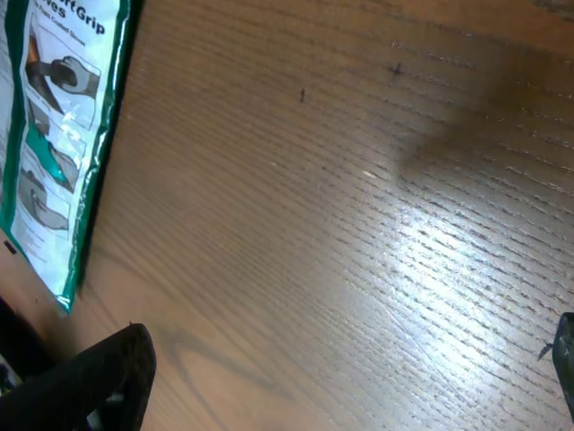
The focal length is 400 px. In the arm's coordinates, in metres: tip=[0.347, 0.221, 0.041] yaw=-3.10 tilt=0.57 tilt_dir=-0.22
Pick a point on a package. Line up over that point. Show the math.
Package: pixel (56, 32)
Spot straight below the gripper: (425, 273)
Error right in the image ≈ -0.189 m
Error up in the image ≈ 0.087 m
Image right, in the arm's axes = (cos(yaw), sin(yaw)) = (cos(-3.10), sin(-3.10)) = (-0.999, -0.042)
Image up, in the arm's axes = (-sin(yaw), cos(yaw)) = (0.042, -0.999)
Move = error right × image right + error up × image up = -0.189 × (-0.999, -0.042) + 0.087 × (0.042, -0.999) = (0.192, -0.079) m
Goal = tip + move = (0.347, 0.221) + (0.192, -0.079) = (0.539, 0.142) m
Length of the move = √(0.192² + (-0.079)²) = 0.208 m
Lined up already (within 0.02 m)? 0.208 ≥ 0.02, so no
